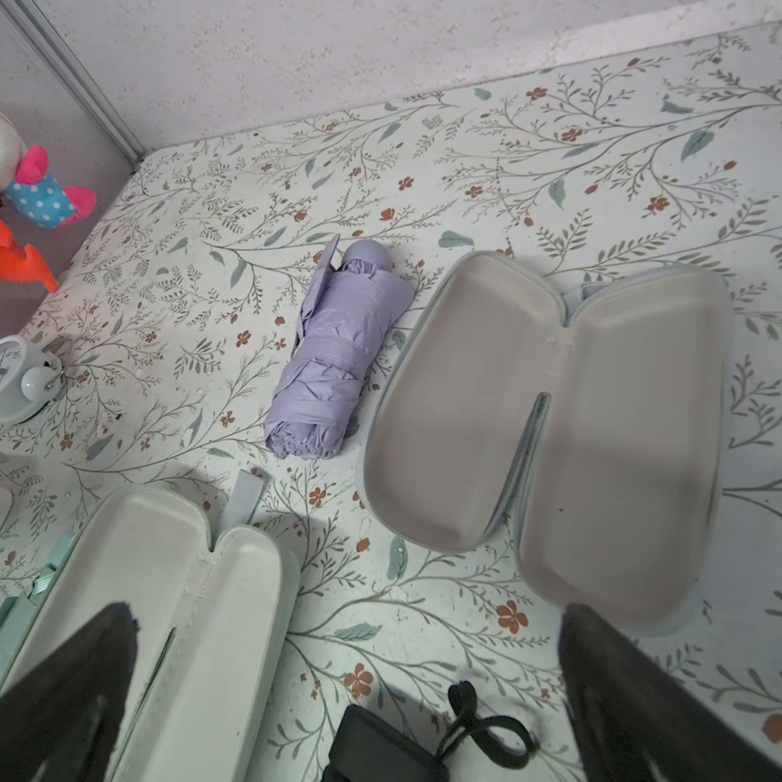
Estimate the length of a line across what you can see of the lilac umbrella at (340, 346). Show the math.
Real size ≈ 16.6 cm
Endpoints: (299, 456), (379, 244)
Size in the image = √((379 - 299)² + (456 - 244)²) = 227 px
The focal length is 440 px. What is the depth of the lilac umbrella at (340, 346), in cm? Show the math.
Distance = focal length · real size / size in the image = 440 · 16.6 / 227 = 32.2 cm
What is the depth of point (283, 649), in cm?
26.4
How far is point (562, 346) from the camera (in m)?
0.28
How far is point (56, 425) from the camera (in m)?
0.46
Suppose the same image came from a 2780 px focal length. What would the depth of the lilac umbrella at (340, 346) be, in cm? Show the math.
Distance = focal length · real size / size in the image = 2780 · 16.6 / 227 = 203.3 cm
